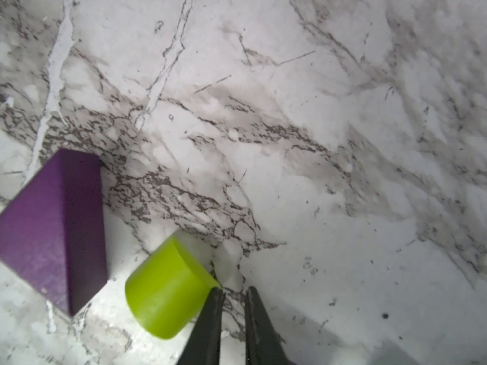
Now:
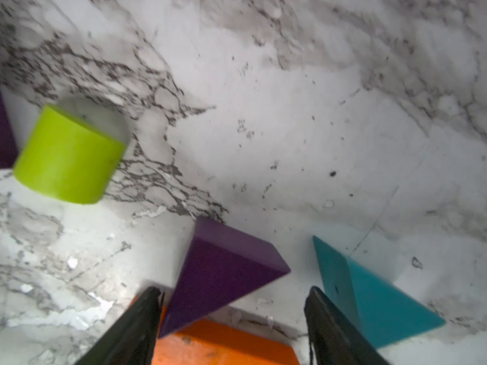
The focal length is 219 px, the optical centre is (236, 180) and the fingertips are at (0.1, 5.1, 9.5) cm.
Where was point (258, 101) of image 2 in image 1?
[325, 242]
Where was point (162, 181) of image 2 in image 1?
[229, 307]
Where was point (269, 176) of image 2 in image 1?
[327, 312]
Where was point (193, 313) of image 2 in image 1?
out of view
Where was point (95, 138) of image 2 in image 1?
[194, 280]
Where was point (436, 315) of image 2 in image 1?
out of view
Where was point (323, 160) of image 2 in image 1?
[378, 302]
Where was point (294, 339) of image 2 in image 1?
out of view
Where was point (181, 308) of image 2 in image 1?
out of view
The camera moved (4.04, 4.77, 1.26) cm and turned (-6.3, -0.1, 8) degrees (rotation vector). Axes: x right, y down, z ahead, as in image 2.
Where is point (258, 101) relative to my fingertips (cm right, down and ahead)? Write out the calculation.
In image 1: (325, 242)
Lens distortion: small, but non-square pixels can throw off triangulation
Depth by eye ≈ 10.9 cm
Right of the camera ≈ 1.1 cm
Down from the camera ≈ -3.6 cm
Offset = (right, down, depth) - fingertips = (1.1, -3.6, 10.9) - (0.1, 5.1, 9.5) = (1.0, -8.7, 1.4) cm
Would the fingertips close on that exact spot? no
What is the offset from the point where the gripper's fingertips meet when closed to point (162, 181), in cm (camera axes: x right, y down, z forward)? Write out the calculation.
In image 1: (229, 307)
Lens distortion: small, but non-square pixels can throw off triangulation
Depth by eye ≈ 10.7 cm
Right of the camera = (x - centre x) · depth / focal length = (162 - 236) · 10.7 / 219 = -3.6 cm
Down from the camera = (y - centre y) · depth / focal length = (181 - 180) · 10.7 / 219 = 0.0 cm
Offset = (right, down, depth) - fingertips = (-3.6, 0.0, 10.7) - (0.1, 5.1, 9.5) = (-3.7, -5.1, 1.2) cm
Would the fingertips close on that exact spot? no
